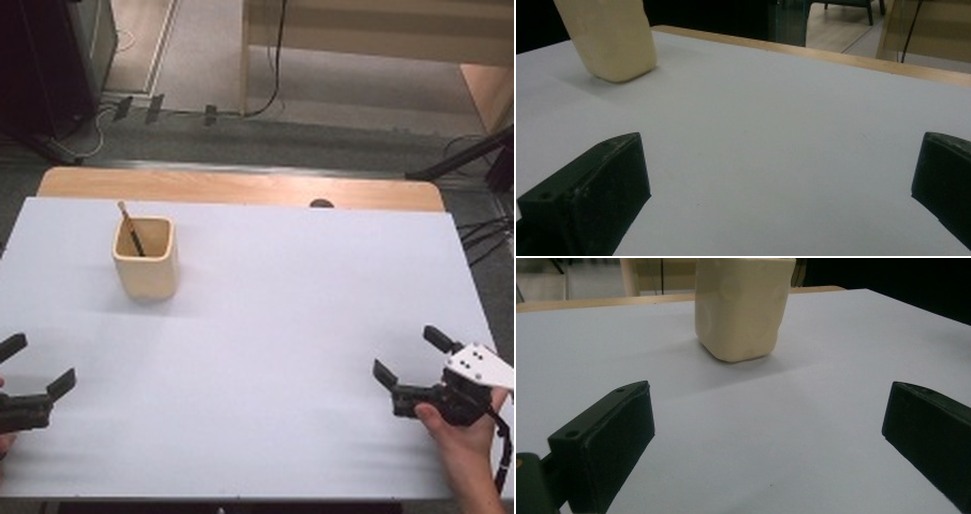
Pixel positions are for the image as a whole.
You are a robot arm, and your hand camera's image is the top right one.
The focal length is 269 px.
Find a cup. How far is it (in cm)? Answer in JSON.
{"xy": [609, 38], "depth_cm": 33.3}
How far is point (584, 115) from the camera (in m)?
0.309
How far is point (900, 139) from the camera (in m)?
0.251
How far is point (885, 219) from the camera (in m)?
0.182
